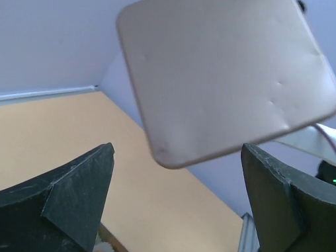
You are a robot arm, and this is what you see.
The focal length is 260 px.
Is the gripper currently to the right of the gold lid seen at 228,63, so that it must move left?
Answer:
No.
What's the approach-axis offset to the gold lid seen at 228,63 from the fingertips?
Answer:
4.6 in.
